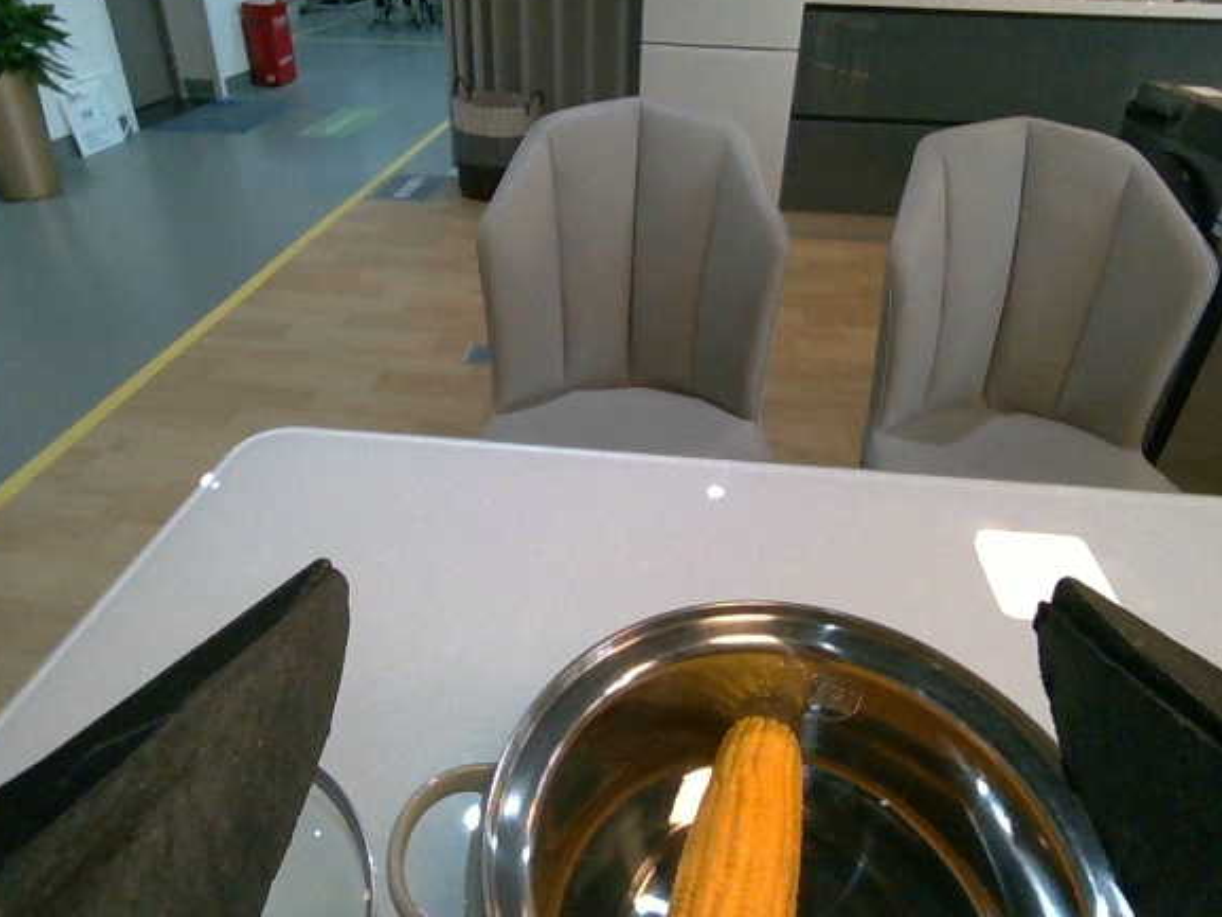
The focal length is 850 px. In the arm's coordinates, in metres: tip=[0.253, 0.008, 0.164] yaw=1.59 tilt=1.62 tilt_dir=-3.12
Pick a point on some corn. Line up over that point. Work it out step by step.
Corn: at (742, 822)
Spot straight below the gripper: below the picture
Offset right in the picture ≈ 0.049 m
Offset up in the picture ≈ 0.142 m
Picture right, in the arm's axes = (cos(yaw), sin(yaw)) = (cos(1.59), sin(1.59)) = (-0.019, 1.000)
Picture up, in the arm's axes = (-sin(yaw), cos(yaw)) = (-1.000, -0.019)
Move = offset right × picture right + offset up × picture up = 0.049 × (-0.019, 1.000) + 0.142 × (-1.000, -0.019) = (-0.143, 0.046) m
Target = tip + move = (0.253, 0.008) + (-0.143, 0.046) = (0.110, 0.054) m
Distance to move = √((-0.143)² + 0.046²) = 0.150 m
Already lined up (within 0.02 m)? 0.150 ≥ 0.02, so no
